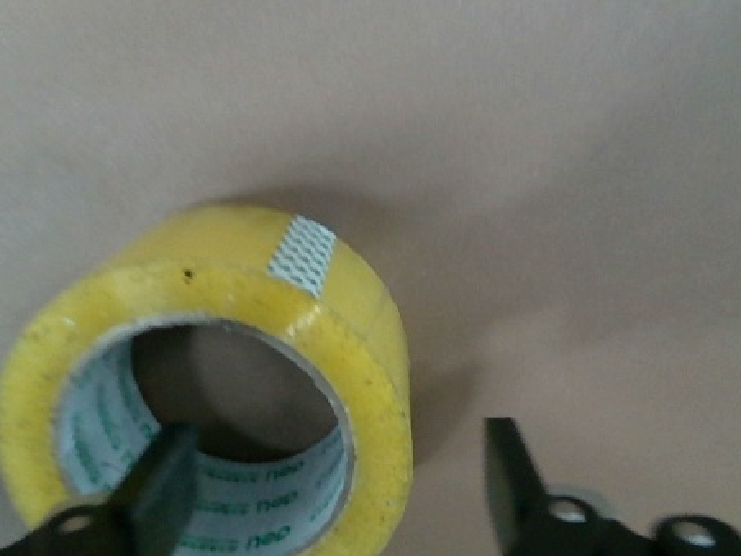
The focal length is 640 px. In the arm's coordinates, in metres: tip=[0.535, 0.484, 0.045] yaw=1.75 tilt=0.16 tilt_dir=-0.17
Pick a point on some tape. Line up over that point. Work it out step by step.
Tape: pixel (287, 527)
Where the gripper would land: (342, 440)
Error right in the picture ≈ -0.017 m
Error up in the picture ≈ -0.031 m
Picture right, in the arm's axes = (cos(yaw), sin(yaw)) = (cos(1.75), sin(1.75)) = (-0.178, 0.984)
Picture up, in the arm's axes = (-sin(yaw), cos(yaw)) = (-0.984, -0.178)
Move = error right * picture right + error up * picture up = -0.017 * (-0.178, 0.984) + (-0.031) * (-0.984, -0.178) = (0.034, -0.011) m
Goal = tip + move = (0.535, 0.484) + (0.034, -0.011) = (0.569, 0.473) m
Length of the move = sqrt(0.034^2 + (-0.011)^2) = 0.036 m
Lined up before moving (within 0.02 m)? 0.036 >= 0.02, so no
